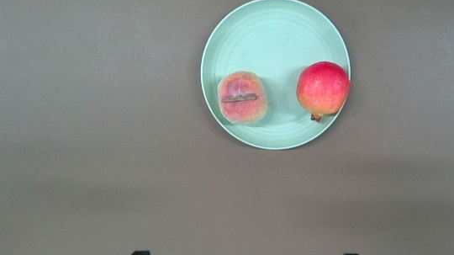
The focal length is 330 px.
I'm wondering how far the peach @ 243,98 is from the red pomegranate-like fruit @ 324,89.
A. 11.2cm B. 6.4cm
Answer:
A
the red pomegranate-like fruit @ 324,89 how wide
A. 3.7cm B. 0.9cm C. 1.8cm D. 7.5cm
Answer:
D
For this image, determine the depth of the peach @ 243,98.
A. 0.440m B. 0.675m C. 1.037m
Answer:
A
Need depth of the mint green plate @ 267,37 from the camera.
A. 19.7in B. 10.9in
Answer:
A
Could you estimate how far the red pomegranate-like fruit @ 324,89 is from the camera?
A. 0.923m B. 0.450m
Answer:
B
